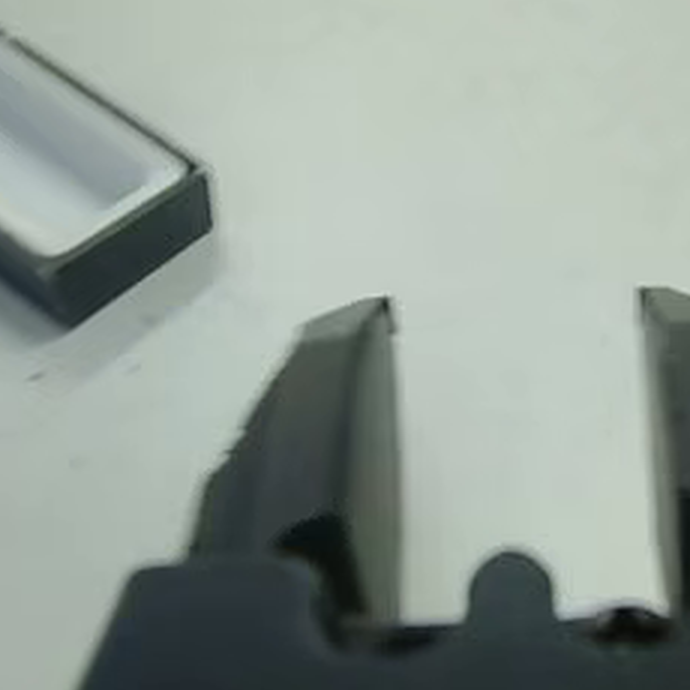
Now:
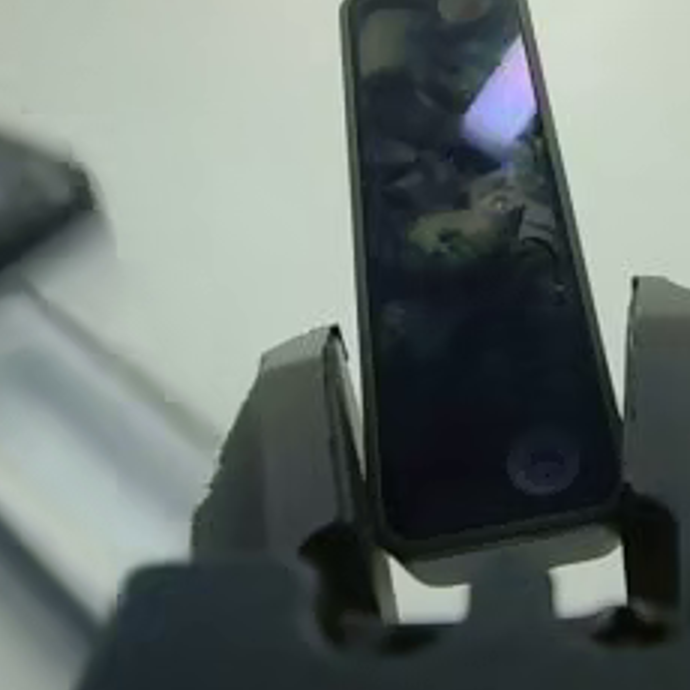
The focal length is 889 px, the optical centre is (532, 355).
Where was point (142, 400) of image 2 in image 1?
[44, 80]
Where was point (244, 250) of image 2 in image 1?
out of view
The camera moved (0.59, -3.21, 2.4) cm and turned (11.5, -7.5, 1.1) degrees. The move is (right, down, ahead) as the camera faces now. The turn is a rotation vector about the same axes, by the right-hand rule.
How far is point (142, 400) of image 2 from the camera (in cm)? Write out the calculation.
Same point in image 1: (44, 80)
Lens distortion: small
Corrected for the turn = (44, 80) rotated by (-11.5, 7.5, -1.1) degrees = (198, 284)
Disparity in y = 284 - 400 = -116 px
Pixels from centre = 284 - 355 = -71 px
Depth = (focal length * move down - pixels from centre * move ahead) / disparity = (889 * (-3.21) - (-71) * 2.4) / (-116) = (-2853.69 - (-170.4)) / (-116) = -2683.29 / (-116) = 23.1 cm
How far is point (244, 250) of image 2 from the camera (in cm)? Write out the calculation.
Same point in image 1: out of view, so can't triangulate
Depth by eye ≈ 31.4 cm
